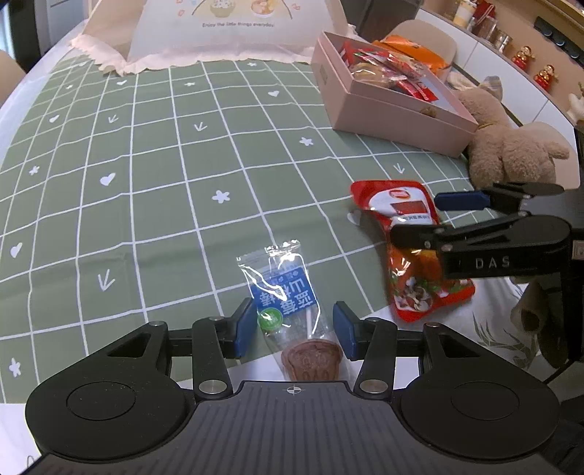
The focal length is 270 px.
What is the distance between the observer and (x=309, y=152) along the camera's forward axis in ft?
0.844

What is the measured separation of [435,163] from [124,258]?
351 millimetres

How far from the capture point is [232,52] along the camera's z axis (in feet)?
1.143

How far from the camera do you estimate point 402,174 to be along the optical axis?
10.84 inches

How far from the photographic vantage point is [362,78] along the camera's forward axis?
291 mm

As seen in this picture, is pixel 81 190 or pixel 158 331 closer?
pixel 158 331

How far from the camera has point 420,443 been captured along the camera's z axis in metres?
0.039

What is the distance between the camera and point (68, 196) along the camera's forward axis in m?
0.174

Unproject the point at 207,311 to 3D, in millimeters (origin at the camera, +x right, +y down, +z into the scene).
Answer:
(-54, 44, 159)

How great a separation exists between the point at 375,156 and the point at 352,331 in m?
0.229

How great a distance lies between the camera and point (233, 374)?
142mm

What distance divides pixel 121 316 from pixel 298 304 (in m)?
0.113

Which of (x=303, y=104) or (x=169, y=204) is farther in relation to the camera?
(x=303, y=104)

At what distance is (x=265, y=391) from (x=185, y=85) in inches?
13.89

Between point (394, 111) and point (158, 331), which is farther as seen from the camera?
point (394, 111)

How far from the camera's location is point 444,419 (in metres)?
0.044

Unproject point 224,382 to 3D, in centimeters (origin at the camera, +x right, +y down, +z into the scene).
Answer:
(-1.8, 3.7, 6.2)
